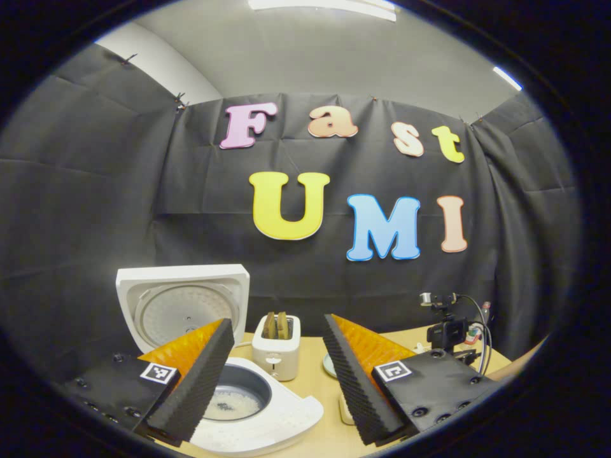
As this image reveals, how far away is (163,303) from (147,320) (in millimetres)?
60

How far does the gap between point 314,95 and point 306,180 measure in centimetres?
65.7

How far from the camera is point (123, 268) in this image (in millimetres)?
606

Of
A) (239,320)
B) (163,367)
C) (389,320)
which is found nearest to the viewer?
(163,367)

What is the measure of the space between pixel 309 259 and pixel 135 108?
1.24m

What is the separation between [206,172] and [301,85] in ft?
6.90

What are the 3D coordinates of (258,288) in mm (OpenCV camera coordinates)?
(-207, 309, 871)

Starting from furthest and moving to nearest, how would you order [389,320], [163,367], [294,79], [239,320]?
[294,79] > [389,320] > [239,320] > [163,367]

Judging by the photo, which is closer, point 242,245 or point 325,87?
point 242,245

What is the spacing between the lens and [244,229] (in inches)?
34.76

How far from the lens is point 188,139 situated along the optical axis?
915 mm

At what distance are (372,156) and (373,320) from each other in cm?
90.9

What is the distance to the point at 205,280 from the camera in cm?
32.3

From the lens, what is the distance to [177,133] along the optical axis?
0.92 m

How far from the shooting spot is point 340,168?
91.6 cm

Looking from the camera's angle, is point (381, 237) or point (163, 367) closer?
point (163, 367)

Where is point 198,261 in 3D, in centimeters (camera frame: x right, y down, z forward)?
(-49.9, 17.8, 85.2)

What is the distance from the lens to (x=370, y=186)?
90.8cm

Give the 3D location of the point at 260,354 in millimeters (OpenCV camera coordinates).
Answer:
(-108, 391, 447)

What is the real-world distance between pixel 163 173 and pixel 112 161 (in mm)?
354

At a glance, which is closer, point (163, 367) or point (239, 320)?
point (163, 367)

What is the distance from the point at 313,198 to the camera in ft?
2.95

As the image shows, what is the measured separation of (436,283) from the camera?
0.86 metres
